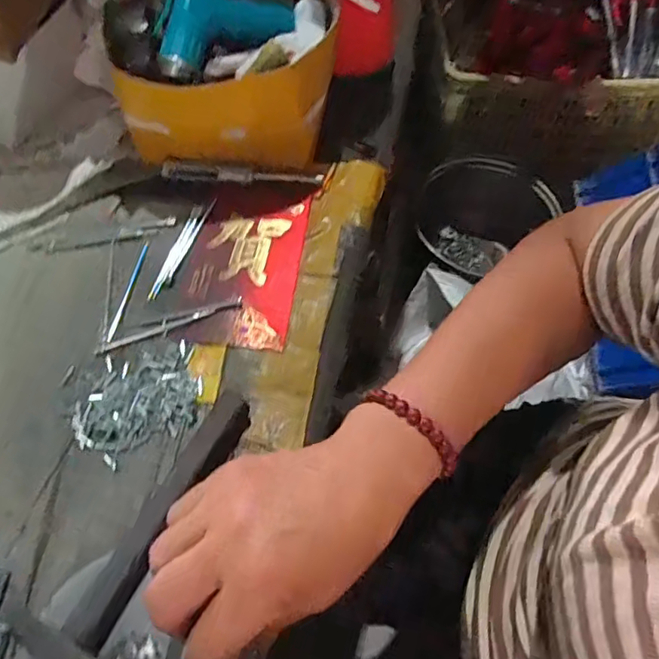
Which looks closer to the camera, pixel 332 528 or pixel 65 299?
pixel 332 528

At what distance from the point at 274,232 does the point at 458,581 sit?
1.042 feet

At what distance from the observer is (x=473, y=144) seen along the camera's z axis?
4.402 feet

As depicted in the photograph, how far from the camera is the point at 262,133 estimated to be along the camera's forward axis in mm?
430

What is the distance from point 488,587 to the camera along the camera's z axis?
38.5 centimetres

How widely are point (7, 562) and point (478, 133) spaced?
125.4 cm

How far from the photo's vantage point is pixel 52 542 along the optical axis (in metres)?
0.334

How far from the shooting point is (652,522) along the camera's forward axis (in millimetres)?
244

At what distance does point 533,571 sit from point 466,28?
1.125 m

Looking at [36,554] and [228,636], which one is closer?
[228,636]

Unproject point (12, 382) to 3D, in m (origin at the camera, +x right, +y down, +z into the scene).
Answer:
(-0.225, 0.038, 0.390)

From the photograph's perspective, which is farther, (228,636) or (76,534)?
(76,534)

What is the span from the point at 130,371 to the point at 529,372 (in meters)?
0.267

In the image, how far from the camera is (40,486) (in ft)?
1.162

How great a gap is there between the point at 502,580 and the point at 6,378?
0.375 metres

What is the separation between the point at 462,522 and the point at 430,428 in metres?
0.199

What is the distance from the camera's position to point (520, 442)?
46.5 cm

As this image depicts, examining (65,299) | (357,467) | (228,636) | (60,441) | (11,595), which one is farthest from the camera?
(65,299)

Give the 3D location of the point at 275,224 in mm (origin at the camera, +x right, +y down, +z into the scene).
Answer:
(-44, -86, 447)

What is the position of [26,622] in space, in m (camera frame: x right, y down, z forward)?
(-0.168, 0.162, 0.305)

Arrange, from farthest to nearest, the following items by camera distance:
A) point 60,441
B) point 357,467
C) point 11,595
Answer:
point 60,441 > point 11,595 > point 357,467

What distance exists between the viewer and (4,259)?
440 millimetres

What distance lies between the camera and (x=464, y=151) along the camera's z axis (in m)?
1.377
